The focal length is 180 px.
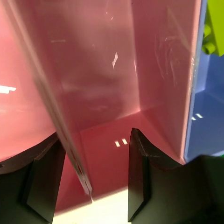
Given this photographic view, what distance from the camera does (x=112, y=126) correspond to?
0.188 m

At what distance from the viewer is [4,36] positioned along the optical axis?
4.66 inches

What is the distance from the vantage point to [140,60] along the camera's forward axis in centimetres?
15.0

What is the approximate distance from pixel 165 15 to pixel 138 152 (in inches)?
2.90

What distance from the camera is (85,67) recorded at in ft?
0.487

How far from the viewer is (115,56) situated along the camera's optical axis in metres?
0.151

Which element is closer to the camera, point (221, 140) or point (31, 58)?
point (31, 58)

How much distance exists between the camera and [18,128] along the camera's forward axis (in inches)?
6.18

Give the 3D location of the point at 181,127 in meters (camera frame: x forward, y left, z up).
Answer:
(0.124, -0.045, -0.010)

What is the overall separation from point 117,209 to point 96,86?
0.227 m

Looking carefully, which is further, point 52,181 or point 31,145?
point 31,145

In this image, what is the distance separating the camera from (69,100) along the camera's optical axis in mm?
159

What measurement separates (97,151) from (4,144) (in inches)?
3.45

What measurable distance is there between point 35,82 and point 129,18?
0.096m

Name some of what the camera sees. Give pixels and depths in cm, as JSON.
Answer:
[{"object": "pink wall", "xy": [68, 140], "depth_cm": 9.8}]

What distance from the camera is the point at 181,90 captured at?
0.360ft

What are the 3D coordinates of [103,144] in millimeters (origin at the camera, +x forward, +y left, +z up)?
(177, 8, -31)

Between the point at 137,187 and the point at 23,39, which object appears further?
the point at 137,187
